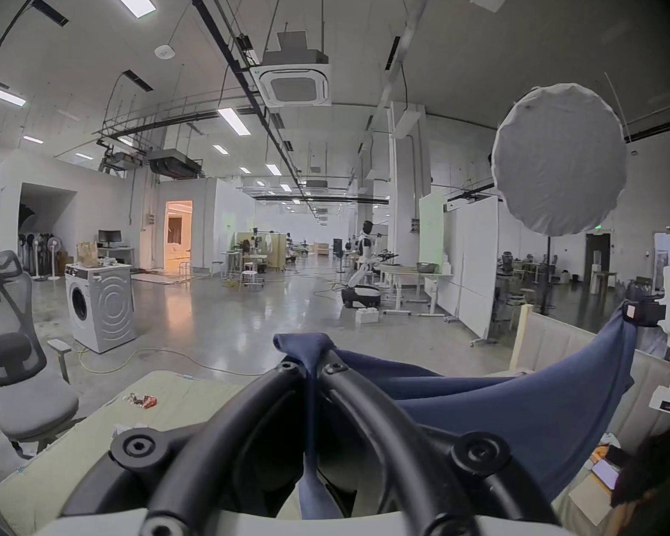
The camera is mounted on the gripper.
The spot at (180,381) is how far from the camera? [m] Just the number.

0.93

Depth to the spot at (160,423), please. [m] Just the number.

0.61

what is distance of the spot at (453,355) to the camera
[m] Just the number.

2.40

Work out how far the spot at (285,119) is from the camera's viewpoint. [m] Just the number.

6.60

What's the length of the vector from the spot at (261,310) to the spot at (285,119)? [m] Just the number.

6.11

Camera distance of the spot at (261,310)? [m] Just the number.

3.90

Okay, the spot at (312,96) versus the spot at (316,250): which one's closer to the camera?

spot at (312,96)

